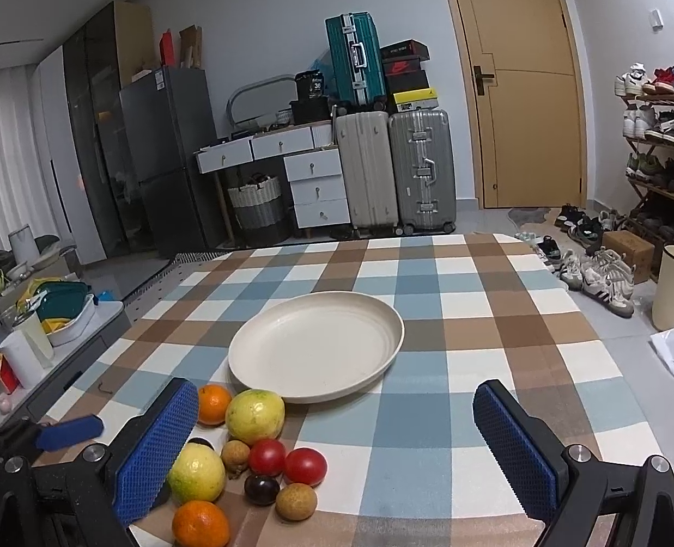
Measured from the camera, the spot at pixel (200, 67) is 2.15 m away.
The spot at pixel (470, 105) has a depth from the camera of 2.06 m.
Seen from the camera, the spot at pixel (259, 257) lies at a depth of 0.75 m.
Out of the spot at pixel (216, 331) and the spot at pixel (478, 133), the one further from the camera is the spot at pixel (478, 133).
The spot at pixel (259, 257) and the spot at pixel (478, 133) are 2.07 m apart.
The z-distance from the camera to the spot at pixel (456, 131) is 2.17 m.
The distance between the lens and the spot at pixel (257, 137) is 2.10 m.
